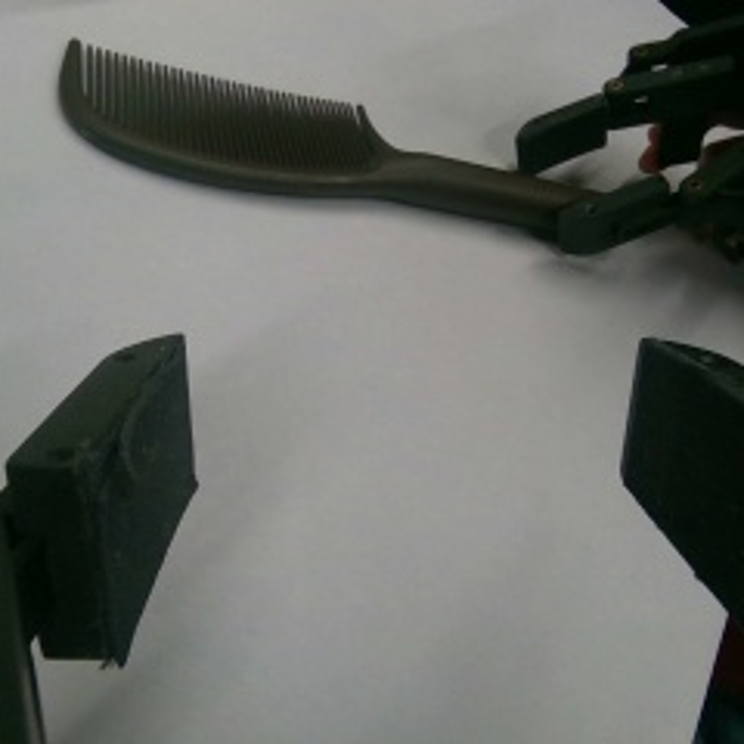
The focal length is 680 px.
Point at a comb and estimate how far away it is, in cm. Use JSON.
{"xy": [218, 131], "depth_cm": 21.9}
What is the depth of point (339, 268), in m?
0.218
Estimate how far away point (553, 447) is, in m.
0.220
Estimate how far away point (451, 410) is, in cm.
20.8
